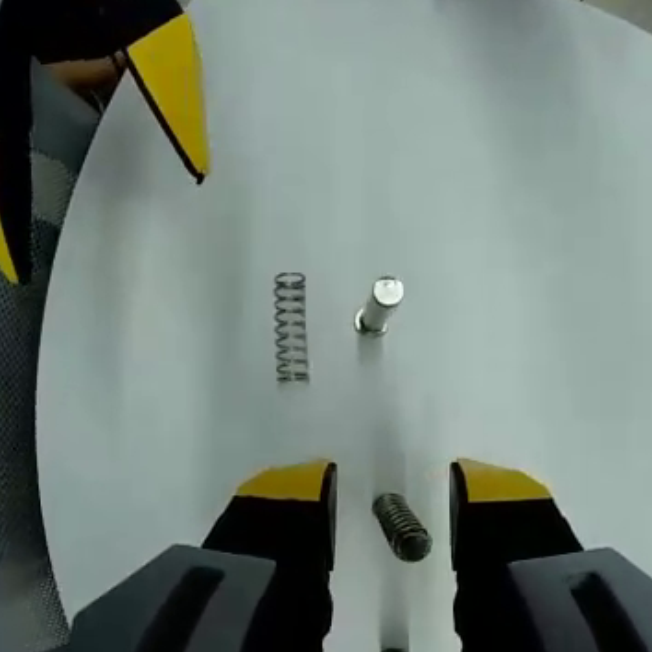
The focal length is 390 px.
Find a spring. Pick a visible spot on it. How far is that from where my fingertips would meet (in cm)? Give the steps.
Where the fingertips would meet: pixel (390, 478), depth ≈ 12.5 cm
Spring: pixel (293, 367), depth ≈ 18.2 cm
Forward = object depth − fingertip depth = 18.2 − 12.5 = 5.7 cm
Right of the fingertips ≈ -4.5 cm
Down from the fingertips ≈ -2.9 cm
Straight-line distance = √(forward² + right² + down²) = √(5.7² + (-4.5)² + (-2.9)²) = 7.8 cm
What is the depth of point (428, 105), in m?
0.24
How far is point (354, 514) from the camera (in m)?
0.17
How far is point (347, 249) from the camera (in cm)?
20.4
